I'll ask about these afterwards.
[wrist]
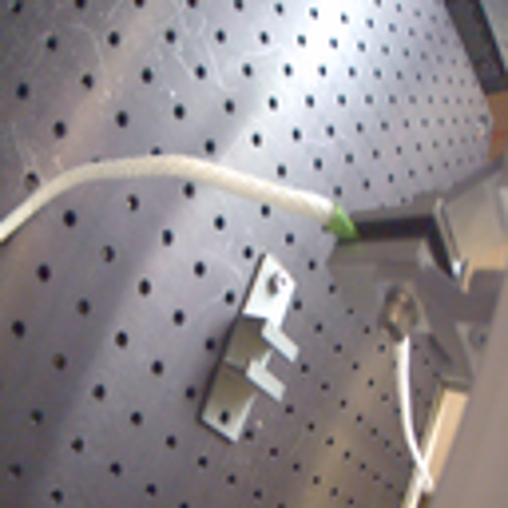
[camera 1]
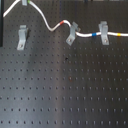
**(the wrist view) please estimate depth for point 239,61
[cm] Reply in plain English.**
The distance between the lens and point 239,61 is 25.7 cm.

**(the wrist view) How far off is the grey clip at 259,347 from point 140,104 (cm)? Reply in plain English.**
The direct distance between point 140,104 and the grey clip at 259,347 works out to 12.9 cm.

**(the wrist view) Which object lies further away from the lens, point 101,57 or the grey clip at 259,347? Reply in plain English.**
For point 101,57 versus the grey clip at 259,347, the deeper object is the grey clip at 259,347.

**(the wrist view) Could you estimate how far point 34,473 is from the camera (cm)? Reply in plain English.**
The picture puts point 34,473 at a depth of 18.6 cm.

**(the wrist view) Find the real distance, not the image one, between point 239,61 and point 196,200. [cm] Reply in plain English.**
From point 239,61 to point 196,200 it is 7.6 cm.

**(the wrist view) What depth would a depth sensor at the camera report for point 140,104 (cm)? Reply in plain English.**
Judging by eye, point 140,104 is 21.9 cm from the camera.

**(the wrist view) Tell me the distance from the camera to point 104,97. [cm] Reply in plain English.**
Measured from the camera, point 104,97 is 20.7 cm away.

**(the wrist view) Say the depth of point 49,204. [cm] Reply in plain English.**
Relative to the camera, point 49,204 sits at a depth of 19.2 cm.

